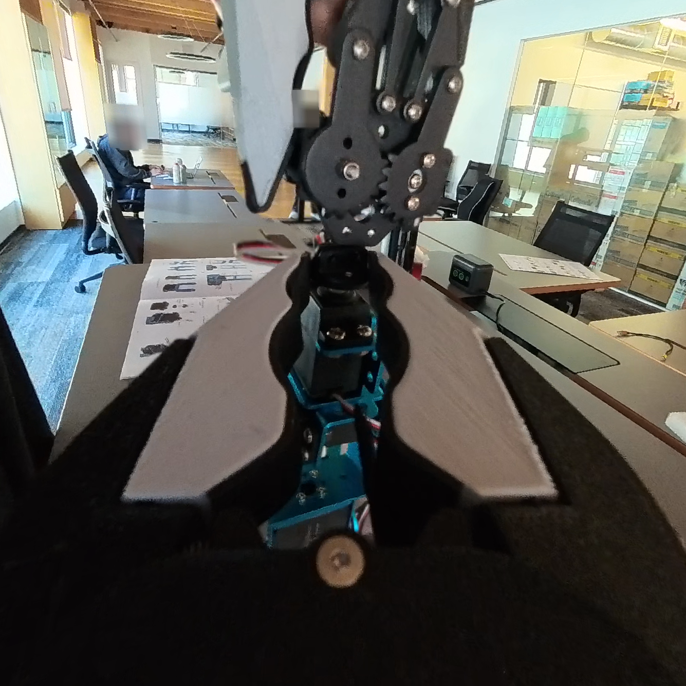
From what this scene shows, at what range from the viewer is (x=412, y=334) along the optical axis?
0.096 m

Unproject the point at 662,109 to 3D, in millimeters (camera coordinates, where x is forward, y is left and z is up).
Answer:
(3551, -2919, 2151)

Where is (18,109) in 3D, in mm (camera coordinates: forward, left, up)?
(3654, 3038, 2203)

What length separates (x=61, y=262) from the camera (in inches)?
137.23

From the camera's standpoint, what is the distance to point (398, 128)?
12.2cm

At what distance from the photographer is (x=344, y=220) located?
13.0 centimetres

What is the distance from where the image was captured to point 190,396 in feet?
0.266

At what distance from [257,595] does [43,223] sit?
532.0 cm

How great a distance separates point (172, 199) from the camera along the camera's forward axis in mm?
3167

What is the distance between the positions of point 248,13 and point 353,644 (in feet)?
0.455

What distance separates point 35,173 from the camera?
393.4cm

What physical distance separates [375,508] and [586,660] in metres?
0.089

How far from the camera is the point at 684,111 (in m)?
3.404

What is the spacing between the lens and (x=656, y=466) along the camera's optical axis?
42.0 centimetres

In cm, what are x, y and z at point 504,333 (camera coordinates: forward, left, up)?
(66.0, -25.6, 2.0)
